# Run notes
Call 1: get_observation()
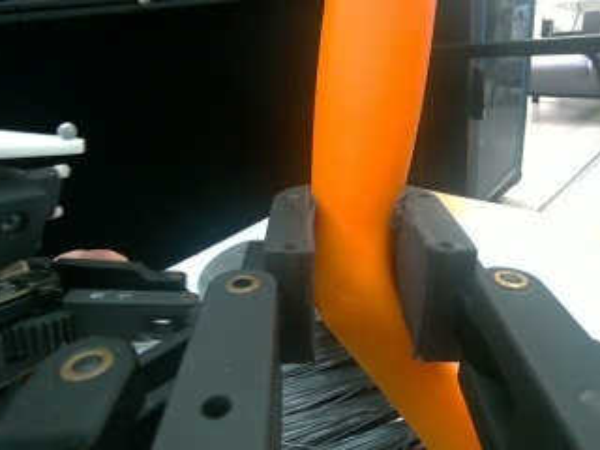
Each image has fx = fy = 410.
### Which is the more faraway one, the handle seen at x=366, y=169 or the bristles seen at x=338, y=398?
bristles

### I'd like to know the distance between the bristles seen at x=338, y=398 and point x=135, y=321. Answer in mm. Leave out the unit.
196

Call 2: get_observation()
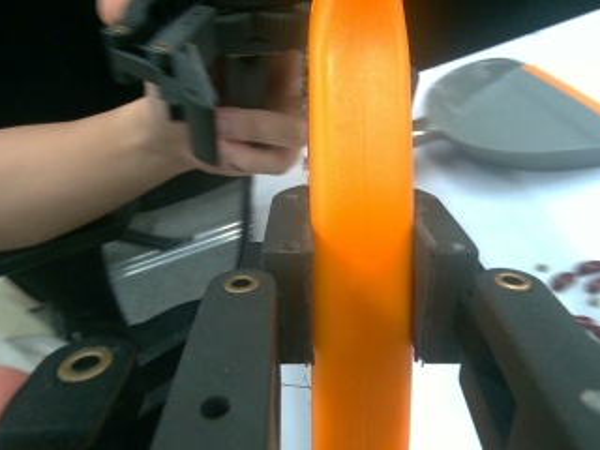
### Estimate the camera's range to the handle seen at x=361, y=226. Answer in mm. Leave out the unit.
80

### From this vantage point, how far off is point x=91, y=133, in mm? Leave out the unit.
328

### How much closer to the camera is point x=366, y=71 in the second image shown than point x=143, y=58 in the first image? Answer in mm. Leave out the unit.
935

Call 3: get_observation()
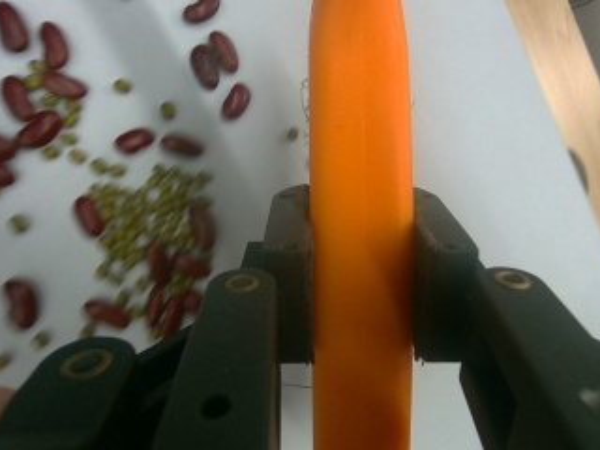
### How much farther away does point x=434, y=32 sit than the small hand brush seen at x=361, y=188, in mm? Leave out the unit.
139

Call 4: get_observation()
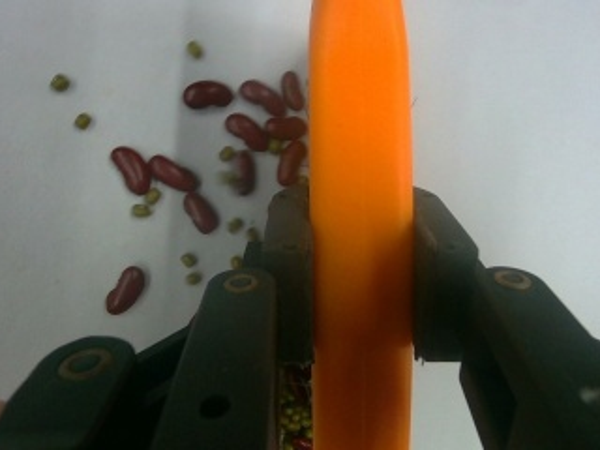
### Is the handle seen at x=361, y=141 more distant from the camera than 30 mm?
Yep.

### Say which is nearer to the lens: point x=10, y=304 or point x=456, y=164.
point x=10, y=304

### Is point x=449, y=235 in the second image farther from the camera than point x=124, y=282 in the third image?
Nope.

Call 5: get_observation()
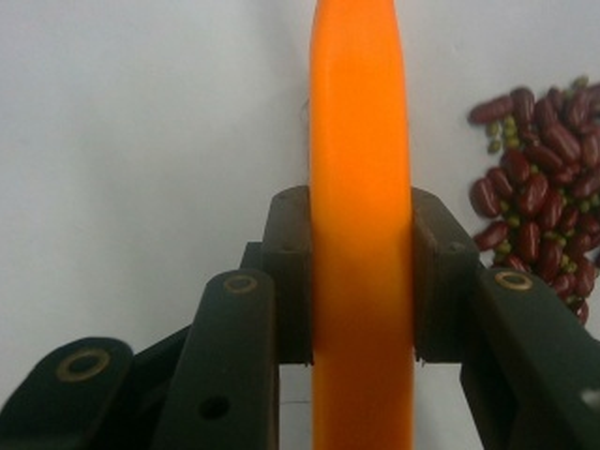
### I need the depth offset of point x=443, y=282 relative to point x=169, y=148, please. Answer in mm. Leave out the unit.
-92

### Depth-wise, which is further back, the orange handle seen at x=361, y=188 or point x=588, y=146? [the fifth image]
point x=588, y=146

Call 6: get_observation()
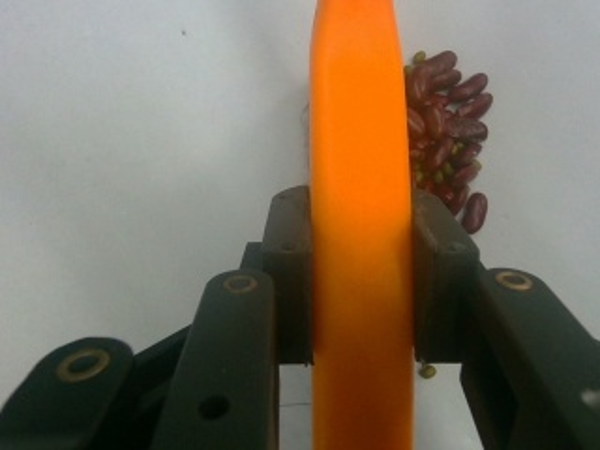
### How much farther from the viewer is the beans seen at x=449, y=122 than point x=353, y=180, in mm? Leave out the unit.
68

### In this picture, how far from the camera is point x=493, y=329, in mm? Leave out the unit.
64

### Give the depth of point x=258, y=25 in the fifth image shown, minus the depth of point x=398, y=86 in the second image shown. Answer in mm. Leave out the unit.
95

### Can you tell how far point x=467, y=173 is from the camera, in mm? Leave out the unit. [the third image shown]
217

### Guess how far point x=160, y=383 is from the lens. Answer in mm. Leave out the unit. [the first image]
69

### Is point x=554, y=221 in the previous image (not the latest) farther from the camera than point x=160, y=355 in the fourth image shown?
Yep.

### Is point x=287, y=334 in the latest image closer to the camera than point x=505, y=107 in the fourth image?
Yep.

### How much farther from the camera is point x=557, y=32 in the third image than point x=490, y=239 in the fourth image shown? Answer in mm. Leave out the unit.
86

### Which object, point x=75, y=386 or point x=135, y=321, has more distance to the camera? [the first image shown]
point x=135, y=321

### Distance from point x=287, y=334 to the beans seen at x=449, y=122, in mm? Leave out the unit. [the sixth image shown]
110

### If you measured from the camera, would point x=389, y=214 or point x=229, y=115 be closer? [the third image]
point x=389, y=214

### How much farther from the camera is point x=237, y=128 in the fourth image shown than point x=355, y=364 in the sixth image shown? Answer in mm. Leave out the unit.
58

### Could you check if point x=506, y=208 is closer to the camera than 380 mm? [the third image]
Yep.

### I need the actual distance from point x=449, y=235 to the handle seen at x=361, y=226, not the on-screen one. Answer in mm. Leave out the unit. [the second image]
18

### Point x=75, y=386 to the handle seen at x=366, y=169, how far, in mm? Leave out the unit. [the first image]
68

